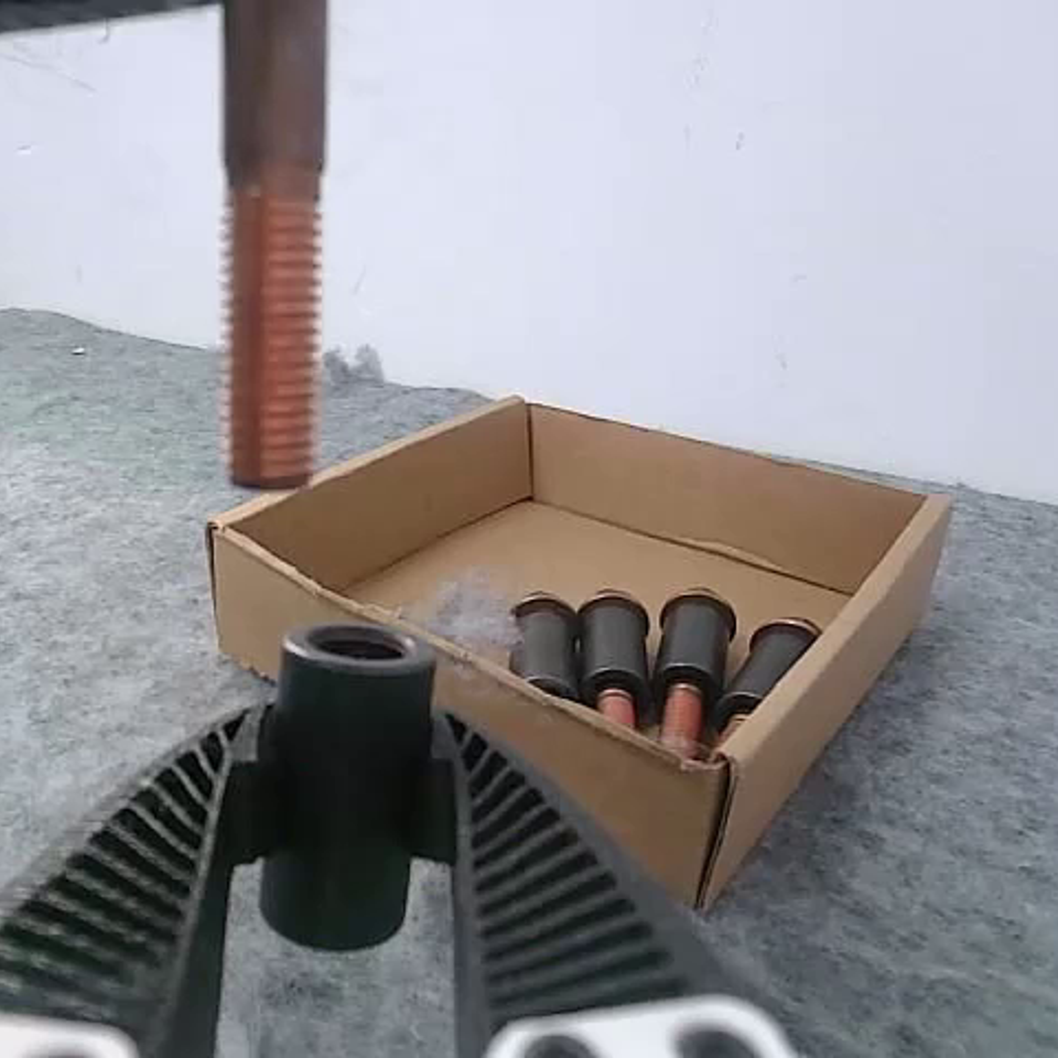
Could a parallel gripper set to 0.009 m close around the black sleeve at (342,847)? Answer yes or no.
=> No.
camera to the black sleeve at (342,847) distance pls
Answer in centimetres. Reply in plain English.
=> Along the camera's viewing axis, the black sleeve at (342,847) is 11.6 cm out.
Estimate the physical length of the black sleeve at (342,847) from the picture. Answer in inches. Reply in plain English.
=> Measured along its longest side, the black sleeve at (342,847) is about 1.5 in.
